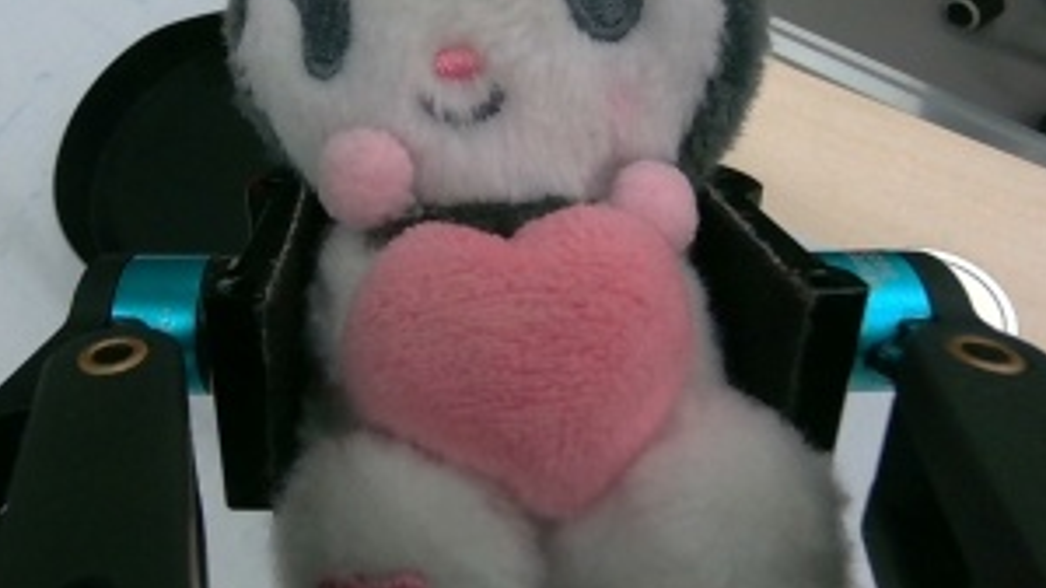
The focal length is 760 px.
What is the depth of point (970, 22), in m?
1.009
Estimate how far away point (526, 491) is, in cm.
6.6
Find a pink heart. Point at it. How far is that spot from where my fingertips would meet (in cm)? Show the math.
Where the fingertips would meet: pixel (475, 232), depth ~ 11.2 cm
Pink heart: pixel (516, 351), depth ~ 6.6 cm
Ahead = object depth - fingertip depth = 6.6 - 11.2 = -4.6 cm
Right of the fingertips ~ 0.0 cm
Down from the fingertips ~ 0.8 cm
Distance = sqrt(ahead**2 + right**2 + down**2) = sqrt((-4.6)**2 + 0.0**2 + 0.8**2) = 4.7 cm
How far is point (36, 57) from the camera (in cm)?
43.5
